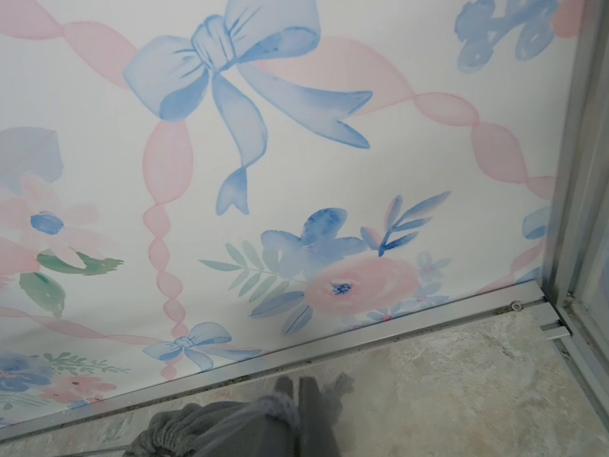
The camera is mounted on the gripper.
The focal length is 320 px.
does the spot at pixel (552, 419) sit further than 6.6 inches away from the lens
yes

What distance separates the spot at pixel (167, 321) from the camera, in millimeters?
The camera is 401 millimeters from the spot at pixel (167, 321).

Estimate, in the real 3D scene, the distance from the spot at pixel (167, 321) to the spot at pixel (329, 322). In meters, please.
Estimated: 0.200 meters.

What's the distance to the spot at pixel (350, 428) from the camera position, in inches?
I'd say 15.7 inches.

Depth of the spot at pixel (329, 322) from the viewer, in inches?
The camera is 16.5 inches from the spot at pixel (329, 322).

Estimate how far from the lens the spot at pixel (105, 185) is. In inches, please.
Looks like 10.2 inches.

